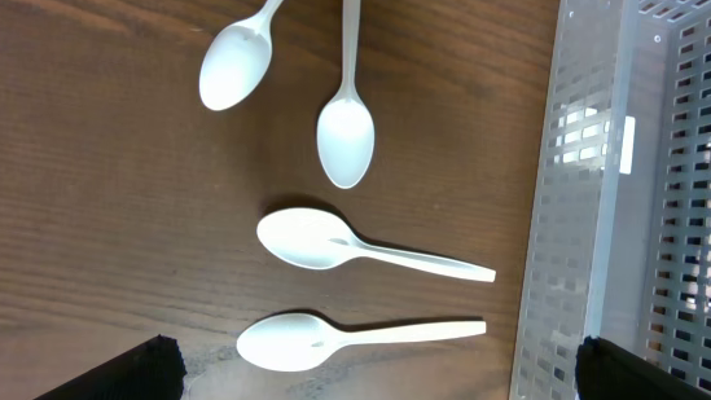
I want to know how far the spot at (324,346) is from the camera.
27.3 centimeters
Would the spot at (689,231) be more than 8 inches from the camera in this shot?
yep
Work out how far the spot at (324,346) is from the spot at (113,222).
15.1 centimeters
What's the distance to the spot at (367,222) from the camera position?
28.4 centimeters
